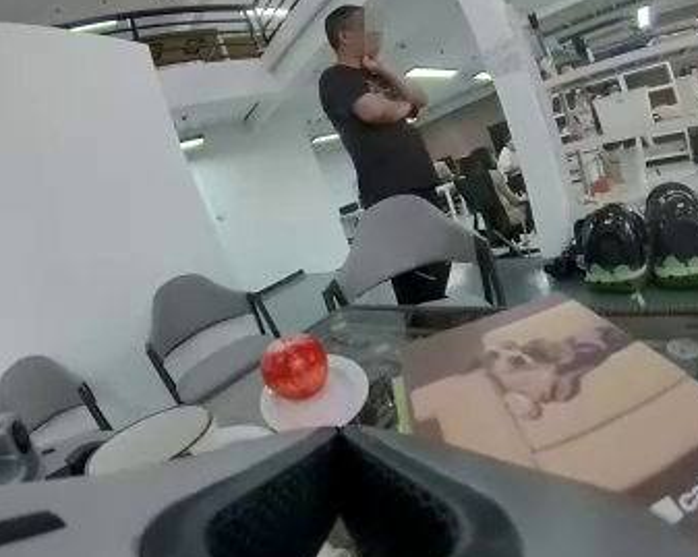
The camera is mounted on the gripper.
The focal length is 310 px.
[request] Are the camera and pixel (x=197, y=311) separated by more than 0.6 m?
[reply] Yes.
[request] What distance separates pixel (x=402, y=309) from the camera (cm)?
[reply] 52.0 cm.
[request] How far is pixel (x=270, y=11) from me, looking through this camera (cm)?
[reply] 301.0 cm.
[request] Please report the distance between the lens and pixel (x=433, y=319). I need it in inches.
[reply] 17.4 in.
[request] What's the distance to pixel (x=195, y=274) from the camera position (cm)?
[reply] 136.3 cm.
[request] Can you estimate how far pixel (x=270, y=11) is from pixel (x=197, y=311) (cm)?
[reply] 377.4 cm.
